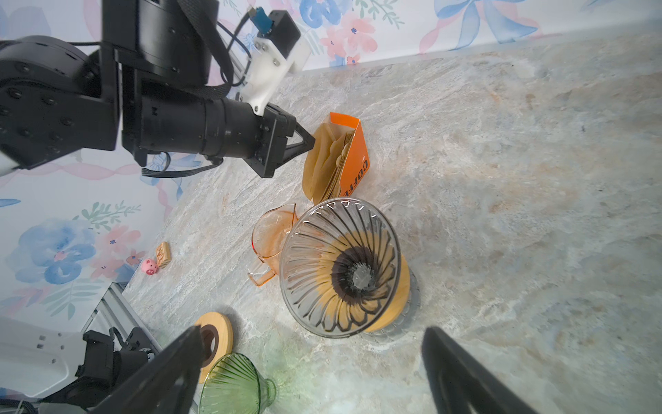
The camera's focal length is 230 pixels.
As for the spot at (332, 263) and the spot at (159, 255), the farther away is the spot at (159, 255).
From the viewpoint of this photo, the spot at (192, 195) is 65.6cm away.
Looking through the camera, the spot at (321, 236) is about 23.9cm away.
